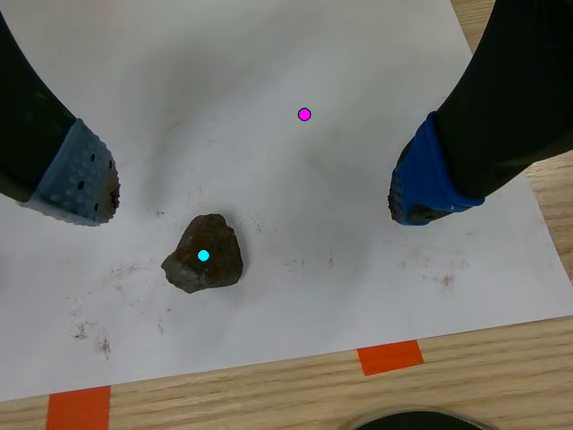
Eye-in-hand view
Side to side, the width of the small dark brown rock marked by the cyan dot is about 1 in.
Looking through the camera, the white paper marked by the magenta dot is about 6 in away.
